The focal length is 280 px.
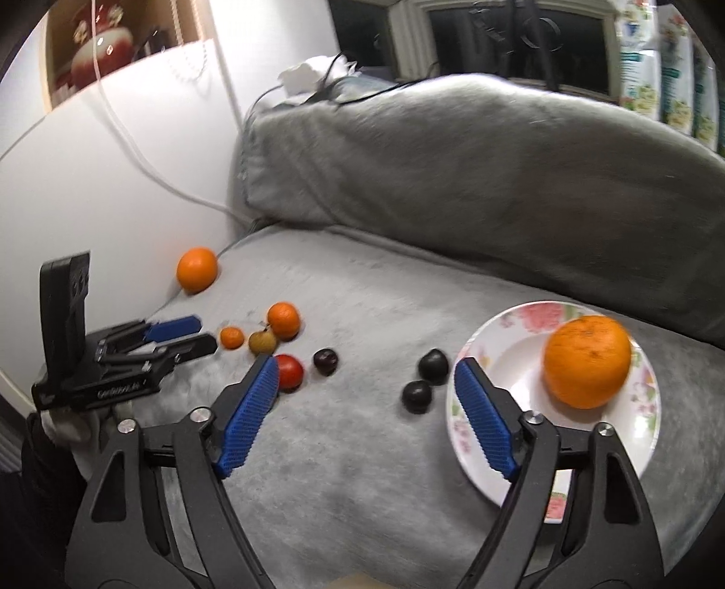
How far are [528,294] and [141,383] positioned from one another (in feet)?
1.12

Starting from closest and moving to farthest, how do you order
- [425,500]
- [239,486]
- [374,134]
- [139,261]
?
[425,500]
[239,486]
[374,134]
[139,261]

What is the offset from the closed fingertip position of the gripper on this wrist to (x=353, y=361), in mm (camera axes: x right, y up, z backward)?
(-10, -30, -113)

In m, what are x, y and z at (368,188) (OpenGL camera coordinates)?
(0.005, 0.117, -0.321)

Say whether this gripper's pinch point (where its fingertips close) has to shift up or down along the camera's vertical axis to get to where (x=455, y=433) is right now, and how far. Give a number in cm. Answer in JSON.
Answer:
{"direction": "down", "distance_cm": 5.4}

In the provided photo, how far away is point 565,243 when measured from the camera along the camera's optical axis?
21.3cm

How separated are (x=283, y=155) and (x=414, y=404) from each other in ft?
1.26

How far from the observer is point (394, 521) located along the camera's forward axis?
131mm

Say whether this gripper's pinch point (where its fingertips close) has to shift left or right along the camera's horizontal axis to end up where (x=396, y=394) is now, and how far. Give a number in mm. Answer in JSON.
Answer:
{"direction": "right", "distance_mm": 24}

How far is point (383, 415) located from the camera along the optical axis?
19.7cm

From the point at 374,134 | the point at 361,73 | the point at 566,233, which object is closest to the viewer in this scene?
the point at 566,233

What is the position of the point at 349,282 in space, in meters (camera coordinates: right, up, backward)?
(-0.017, 0.004, -0.324)

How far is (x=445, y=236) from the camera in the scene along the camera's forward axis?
0.30 metres

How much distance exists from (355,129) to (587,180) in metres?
0.24

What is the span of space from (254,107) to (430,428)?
1.755 feet

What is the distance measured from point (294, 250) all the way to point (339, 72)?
10.50 inches

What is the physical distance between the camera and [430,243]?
1.063 feet

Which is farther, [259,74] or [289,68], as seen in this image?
[259,74]

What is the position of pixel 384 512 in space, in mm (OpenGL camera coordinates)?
(13, -148, -137)

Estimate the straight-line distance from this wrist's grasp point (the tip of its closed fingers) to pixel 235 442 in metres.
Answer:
0.07

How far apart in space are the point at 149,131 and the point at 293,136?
237mm

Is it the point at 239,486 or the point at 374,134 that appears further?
the point at 374,134

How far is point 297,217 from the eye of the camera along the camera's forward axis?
42.8 cm

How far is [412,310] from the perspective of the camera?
0.27 metres

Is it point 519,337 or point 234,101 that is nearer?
point 519,337

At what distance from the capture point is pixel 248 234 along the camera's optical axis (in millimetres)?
472

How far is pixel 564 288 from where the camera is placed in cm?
23.9
